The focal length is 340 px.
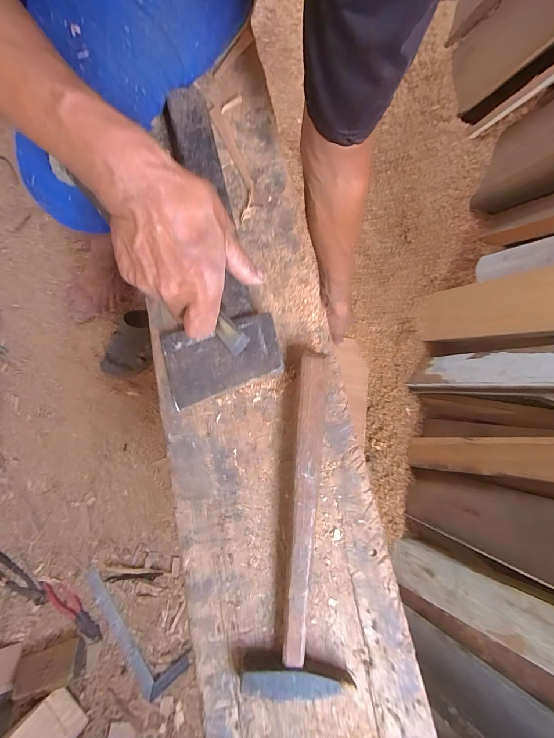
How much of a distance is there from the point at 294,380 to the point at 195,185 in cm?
18.9

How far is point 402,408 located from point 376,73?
2.117ft

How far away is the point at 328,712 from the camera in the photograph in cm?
27.9

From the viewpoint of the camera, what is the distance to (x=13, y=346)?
920 mm

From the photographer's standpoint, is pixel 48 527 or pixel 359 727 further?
pixel 48 527

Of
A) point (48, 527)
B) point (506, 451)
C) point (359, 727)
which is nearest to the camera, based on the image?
point (359, 727)

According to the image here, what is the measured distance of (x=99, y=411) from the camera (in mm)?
913

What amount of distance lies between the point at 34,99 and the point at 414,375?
755 millimetres

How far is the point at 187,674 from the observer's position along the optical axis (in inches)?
28.97

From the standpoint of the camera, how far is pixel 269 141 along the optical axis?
40.2cm

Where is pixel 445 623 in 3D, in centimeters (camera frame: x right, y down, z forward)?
(30.7, 46.3, 61.1)

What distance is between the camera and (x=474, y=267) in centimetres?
72.4

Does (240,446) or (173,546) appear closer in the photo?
(240,446)

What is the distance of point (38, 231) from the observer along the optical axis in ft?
3.342

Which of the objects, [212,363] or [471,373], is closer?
[212,363]

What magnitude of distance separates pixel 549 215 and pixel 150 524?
1062 millimetres

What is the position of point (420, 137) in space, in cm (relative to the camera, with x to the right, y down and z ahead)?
(31.9, -51.4, 74.5)

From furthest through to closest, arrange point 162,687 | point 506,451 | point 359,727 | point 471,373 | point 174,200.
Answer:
point 162,687
point 471,373
point 506,451
point 359,727
point 174,200

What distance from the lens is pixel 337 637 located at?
29.2cm

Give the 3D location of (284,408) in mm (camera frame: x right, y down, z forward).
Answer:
(7, 39, 333)

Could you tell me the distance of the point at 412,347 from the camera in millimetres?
774

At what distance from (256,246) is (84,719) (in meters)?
1.003

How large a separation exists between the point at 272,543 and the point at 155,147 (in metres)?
0.335
